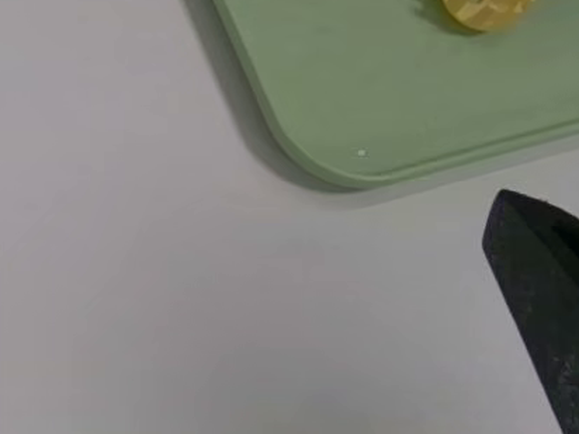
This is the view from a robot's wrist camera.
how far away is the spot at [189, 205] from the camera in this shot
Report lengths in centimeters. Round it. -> Roughly 32 centimeters from the viewpoint.
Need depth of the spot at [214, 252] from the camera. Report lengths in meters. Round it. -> It's 0.32 meters away.
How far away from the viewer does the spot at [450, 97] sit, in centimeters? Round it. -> Maybe 38 centimeters.
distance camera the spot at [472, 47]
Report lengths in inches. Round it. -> Somewhere near 15 inches.
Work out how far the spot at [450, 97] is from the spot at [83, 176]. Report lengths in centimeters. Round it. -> 15 centimeters or so.
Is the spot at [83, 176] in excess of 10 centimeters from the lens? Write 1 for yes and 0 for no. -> 1
